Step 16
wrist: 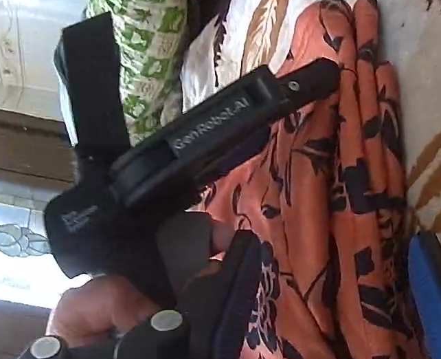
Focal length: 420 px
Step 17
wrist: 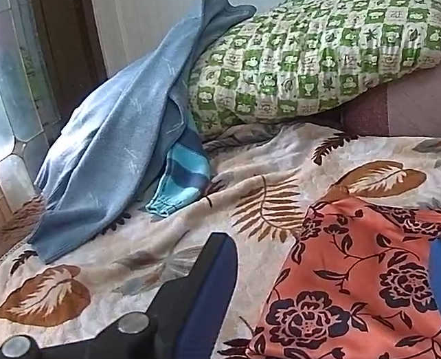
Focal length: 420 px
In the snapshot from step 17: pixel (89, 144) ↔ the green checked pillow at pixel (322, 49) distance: 46.5 centimeters.
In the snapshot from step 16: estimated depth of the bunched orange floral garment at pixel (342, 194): 18.8 centimeters.
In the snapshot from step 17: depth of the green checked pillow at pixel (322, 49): 71.5 centimeters.
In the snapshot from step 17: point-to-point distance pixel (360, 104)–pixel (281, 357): 56.0 centimeters.
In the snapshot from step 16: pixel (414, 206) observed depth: 19.1 centimeters.
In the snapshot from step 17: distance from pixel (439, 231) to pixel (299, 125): 38.6 centimeters.
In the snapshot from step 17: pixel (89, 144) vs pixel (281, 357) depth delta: 39.4 centimeters.
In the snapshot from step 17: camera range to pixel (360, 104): 78.3 centimeters.
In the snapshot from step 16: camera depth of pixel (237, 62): 50.5 centimeters.
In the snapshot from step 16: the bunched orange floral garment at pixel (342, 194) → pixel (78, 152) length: 12.2 centimeters.
